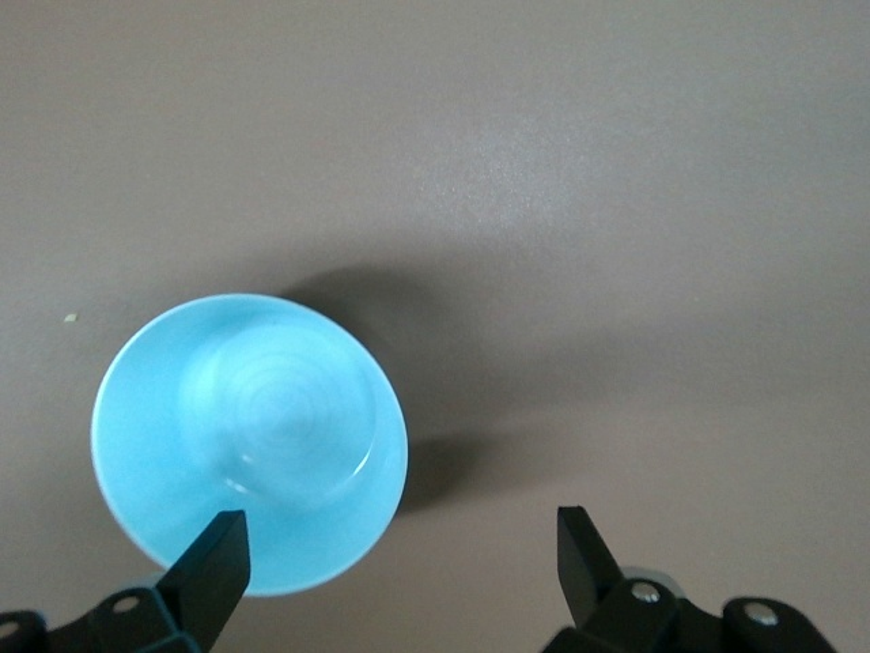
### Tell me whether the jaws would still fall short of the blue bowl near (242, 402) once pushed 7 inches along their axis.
no

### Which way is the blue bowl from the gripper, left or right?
left

